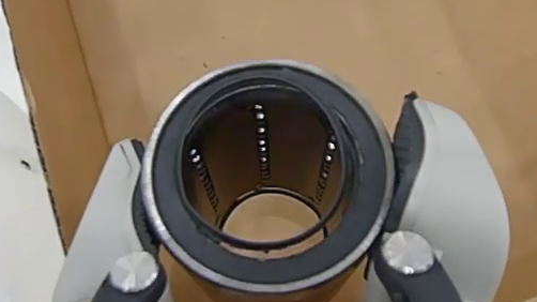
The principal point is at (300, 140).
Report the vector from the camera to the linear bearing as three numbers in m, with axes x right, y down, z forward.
(-0.003, 0.024, 0.097)
